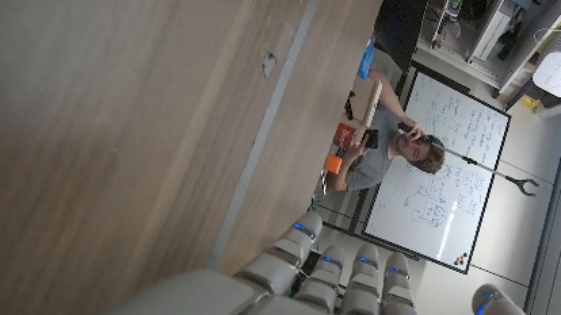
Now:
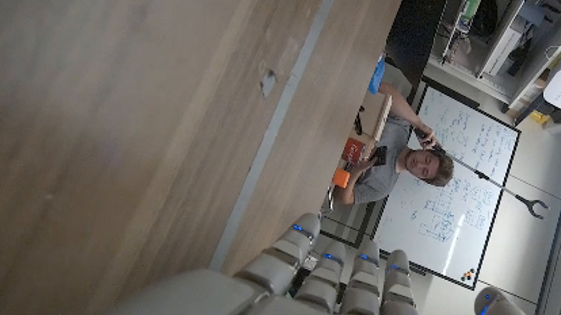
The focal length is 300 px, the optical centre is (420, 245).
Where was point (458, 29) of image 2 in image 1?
[447, 12]
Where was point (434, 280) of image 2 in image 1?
[428, 265]
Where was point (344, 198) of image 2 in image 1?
[337, 184]
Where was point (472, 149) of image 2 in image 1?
[463, 134]
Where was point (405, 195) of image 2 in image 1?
[398, 181]
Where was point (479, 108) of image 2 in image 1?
[469, 93]
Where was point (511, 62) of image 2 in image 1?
[501, 46]
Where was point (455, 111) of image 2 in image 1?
[446, 96]
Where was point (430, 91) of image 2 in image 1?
[420, 76]
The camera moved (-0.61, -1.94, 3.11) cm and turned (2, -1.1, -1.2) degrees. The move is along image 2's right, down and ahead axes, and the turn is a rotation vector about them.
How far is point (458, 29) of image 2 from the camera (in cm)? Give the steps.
Match in image 1: (447, 12)
Lens distortion: small, but non-square pixels can throw off triangulation
Depth by eye ~ 203.0 cm
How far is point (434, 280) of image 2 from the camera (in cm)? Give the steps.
Match in image 1: (428, 265)
Lens distortion: small
Without the rotation = (428, 265) rotated by (-2, 1.1, 1.2) degrees = (433, 276)
Shift in y = 276 - 280 = -4 px, too small to triangulate
Depth by eye ~ 236.3 cm
